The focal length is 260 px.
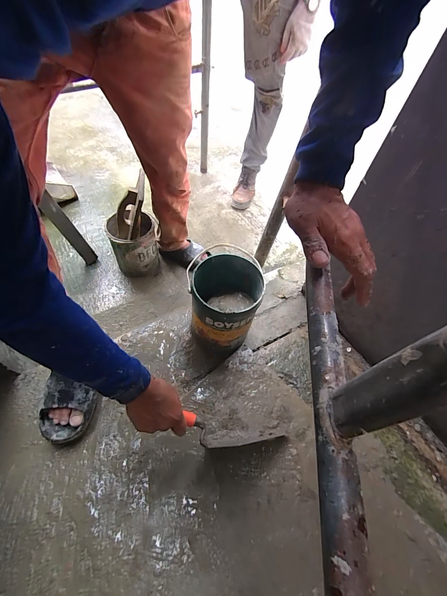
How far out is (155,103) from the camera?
0.531 meters

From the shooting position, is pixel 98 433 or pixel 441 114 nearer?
pixel 441 114

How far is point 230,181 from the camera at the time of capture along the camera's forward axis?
1498 mm

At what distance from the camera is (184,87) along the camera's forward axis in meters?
0.536

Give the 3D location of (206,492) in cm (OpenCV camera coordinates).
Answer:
(-3.3, 38.5, 51.8)

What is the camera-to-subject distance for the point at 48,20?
0.232 metres

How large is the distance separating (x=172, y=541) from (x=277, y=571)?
0.630ft

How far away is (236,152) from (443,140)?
1446 mm

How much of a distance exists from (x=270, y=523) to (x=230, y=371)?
30.4 centimetres

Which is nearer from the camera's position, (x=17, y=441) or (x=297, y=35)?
(x=17, y=441)

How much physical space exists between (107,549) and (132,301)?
70.0 cm

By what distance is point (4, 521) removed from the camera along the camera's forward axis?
468 mm

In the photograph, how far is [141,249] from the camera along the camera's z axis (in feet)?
3.092

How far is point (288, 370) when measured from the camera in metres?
0.699

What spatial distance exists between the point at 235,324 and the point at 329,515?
0.447 meters

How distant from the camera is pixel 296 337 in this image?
76.5 centimetres

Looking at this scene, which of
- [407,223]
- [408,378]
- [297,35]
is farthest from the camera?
[297,35]

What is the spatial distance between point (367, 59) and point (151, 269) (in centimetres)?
92.9

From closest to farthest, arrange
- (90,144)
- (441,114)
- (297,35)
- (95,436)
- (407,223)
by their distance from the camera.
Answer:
(441,114), (407,223), (95,436), (297,35), (90,144)

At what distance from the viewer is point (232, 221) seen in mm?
1296

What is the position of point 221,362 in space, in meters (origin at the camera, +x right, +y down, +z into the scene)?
(-0.004, 0.168, 0.685)

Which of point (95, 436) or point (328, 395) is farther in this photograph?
point (95, 436)

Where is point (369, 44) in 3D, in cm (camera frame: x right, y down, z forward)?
(13.7, -23.8, 24.6)
